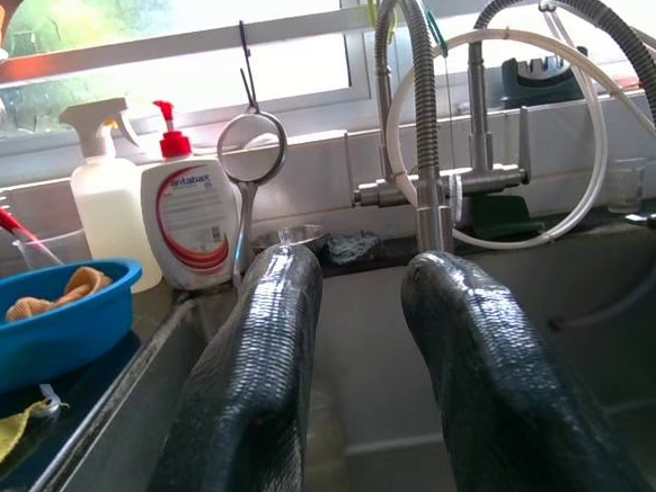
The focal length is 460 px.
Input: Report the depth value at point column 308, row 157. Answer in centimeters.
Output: It's about 50.0 centimeters away.
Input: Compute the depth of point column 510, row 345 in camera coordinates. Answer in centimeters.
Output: Point column 510, row 345 sits about 6.1 centimeters away.
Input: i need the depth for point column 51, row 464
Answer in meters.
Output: Somewhere near 0.233 meters.
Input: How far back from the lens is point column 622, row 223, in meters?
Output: Looks like 0.466 meters.
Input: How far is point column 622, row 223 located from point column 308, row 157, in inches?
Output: Around 13.5 inches.
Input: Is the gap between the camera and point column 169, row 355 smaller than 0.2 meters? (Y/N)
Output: N
